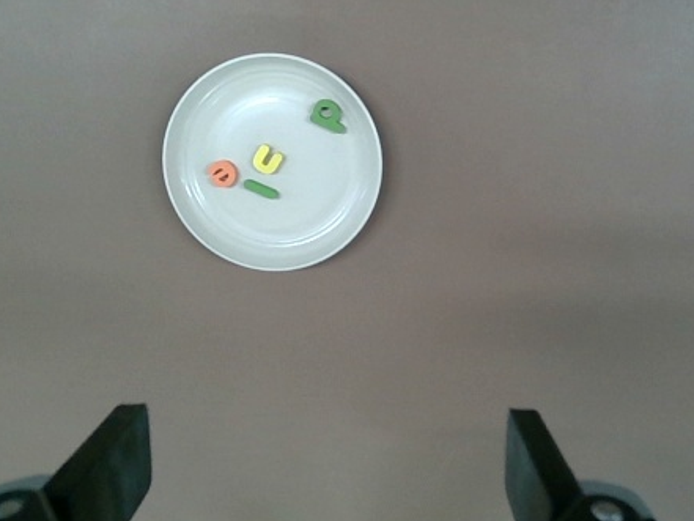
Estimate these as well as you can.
The width of the beige plate at <221, 112> is 0.200 m.
The camera is separated from the beige plate at <221, 112> by 0.562 m.
